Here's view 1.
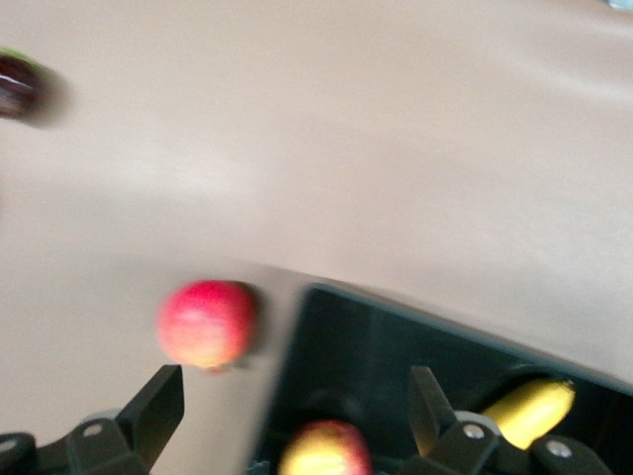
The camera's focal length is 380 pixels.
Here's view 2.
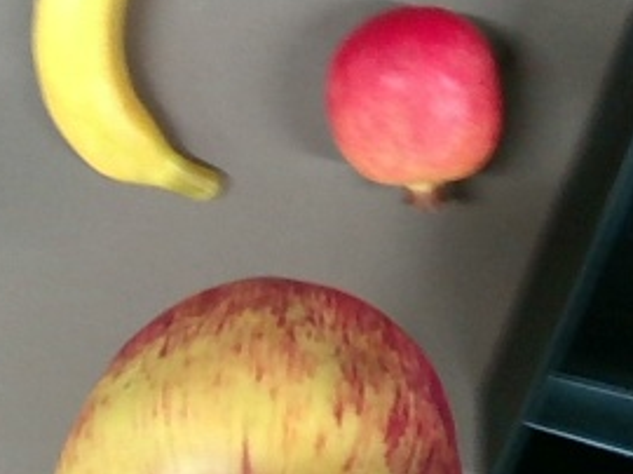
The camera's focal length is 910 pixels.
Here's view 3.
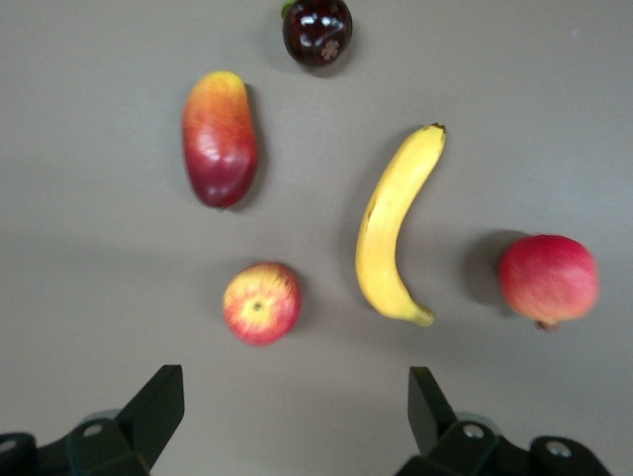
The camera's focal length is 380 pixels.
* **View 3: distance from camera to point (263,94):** 0.372 m.
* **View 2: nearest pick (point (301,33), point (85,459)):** Point (85,459).
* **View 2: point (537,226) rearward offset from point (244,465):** 0.317 m.
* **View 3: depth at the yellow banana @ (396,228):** 0.347 m.
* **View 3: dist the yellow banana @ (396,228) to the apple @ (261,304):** 0.138 m.
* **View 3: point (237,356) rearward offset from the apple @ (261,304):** 0.074 m.
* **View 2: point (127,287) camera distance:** 0.473 m.
